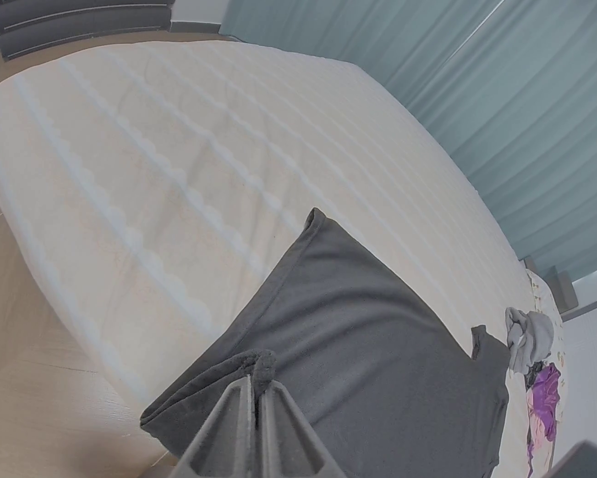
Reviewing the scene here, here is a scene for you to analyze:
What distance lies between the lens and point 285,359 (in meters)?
0.19

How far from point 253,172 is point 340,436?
0.30 meters

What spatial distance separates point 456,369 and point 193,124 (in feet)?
1.73

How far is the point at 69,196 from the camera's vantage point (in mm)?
156

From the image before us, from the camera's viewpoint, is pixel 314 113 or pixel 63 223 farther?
pixel 314 113

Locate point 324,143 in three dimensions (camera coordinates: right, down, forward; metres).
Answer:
(0.048, -0.169, 0.415)

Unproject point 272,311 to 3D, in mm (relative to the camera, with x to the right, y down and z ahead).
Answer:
(-22, 65, 205)

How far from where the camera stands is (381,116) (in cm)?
73.1

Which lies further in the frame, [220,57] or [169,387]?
[220,57]

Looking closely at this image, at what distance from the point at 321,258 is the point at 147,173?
205 mm

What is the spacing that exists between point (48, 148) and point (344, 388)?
15.52 inches

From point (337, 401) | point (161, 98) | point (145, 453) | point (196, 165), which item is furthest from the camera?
point (145, 453)

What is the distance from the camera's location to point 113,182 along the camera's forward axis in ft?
0.61

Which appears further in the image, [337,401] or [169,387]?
[337,401]

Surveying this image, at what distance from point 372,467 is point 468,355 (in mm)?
296

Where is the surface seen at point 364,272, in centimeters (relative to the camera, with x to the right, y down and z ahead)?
(8.0, 3.9, 28.7)

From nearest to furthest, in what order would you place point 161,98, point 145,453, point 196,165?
1. point 196,165
2. point 161,98
3. point 145,453

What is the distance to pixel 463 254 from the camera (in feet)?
1.77

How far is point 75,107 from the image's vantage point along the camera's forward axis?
0.641 feet

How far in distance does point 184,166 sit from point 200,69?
26.6 centimetres

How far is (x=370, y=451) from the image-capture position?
18.1 cm

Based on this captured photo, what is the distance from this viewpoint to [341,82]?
726mm

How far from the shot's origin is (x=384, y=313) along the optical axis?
0.28 metres
